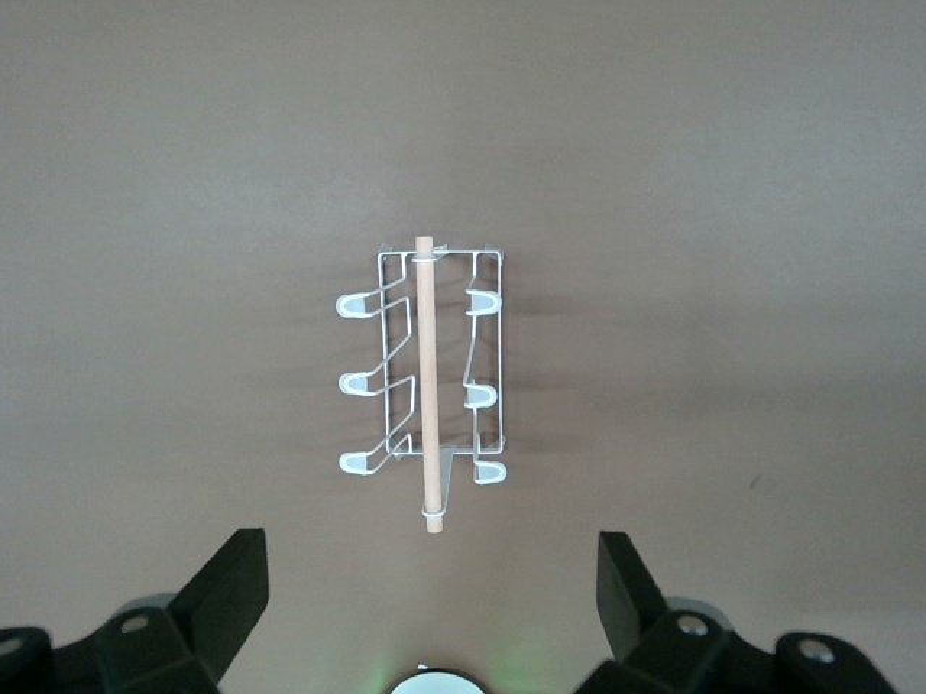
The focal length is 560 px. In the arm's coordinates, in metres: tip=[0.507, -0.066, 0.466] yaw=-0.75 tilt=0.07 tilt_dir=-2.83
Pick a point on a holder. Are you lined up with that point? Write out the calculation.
Holder: pixel (482, 395)
Spot straight below the gripper: (472, 347)
Error right in the picture ~ 0.013 m
Error up in the picture ~ -0.020 m
Picture right, in the arm's axes = (cos(yaw), sin(yaw)) = (cos(-0.75), sin(-0.75)) = (0.732, -0.682)
Picture up, in the arm's axes = (-sin(yaw), cos(yaw)) = (0.682, 0.732)
Move = error right * picture right + error up * picture up = 0.013 * (0.732, -0.682) + (-0.020) * (0.682, 0.732) = (-0.004, -0.024) m
New position = tip + move = (0.507, -0.066) + (-0.004, -0.024) = (0.503, -0.090) m
Length of the move = sqrt((-0.004)**2 + (-0.024)**2) = 0.024 m
Lined up (within 0.02 m)? 0.024 >= 0.02, so no
